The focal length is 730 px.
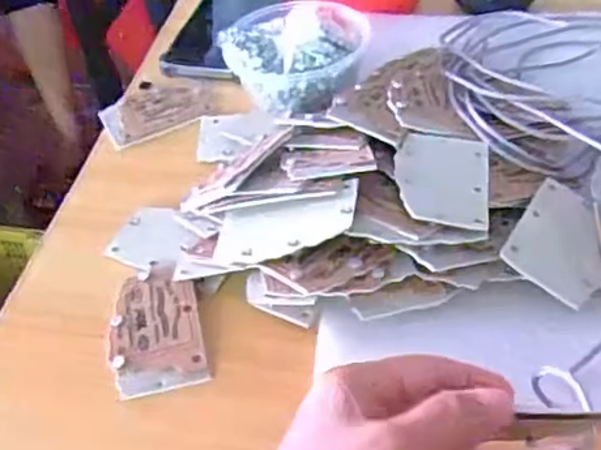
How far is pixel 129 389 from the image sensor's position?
0.40 meters

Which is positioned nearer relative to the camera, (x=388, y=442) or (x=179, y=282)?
(x=388, y=442)

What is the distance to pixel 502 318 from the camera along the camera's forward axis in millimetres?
401

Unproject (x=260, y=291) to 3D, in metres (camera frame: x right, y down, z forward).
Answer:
(-0.023, 0.038, 0.417)

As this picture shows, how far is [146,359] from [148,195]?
139mm

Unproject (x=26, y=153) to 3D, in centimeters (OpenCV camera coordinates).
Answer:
(-54.9, -14.4, 145.0)

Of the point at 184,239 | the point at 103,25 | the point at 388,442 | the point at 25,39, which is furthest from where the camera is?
the point at 25,39

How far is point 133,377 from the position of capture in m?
0.41

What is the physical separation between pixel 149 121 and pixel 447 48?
242mm

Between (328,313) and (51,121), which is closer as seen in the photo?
(328,313)

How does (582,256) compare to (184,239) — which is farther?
(184,239)

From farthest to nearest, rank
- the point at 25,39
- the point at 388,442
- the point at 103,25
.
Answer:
the point at 25,39
the point at 103,25
the point at 388,442

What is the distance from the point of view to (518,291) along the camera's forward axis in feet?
1.33

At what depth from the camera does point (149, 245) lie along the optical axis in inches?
18.62

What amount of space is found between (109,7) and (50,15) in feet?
1.43

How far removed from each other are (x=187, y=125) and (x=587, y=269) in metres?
0.30

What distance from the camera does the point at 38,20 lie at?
4.517 feet

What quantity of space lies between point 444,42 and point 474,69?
0.05m

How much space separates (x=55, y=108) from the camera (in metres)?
1.48

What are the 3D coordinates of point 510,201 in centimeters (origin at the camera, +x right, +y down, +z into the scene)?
(12.6, -1.4, 43.9)

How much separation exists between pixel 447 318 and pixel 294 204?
10.8 centimetres

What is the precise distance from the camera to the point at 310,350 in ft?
1.33

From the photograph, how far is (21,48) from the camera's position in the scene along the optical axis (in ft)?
4.55
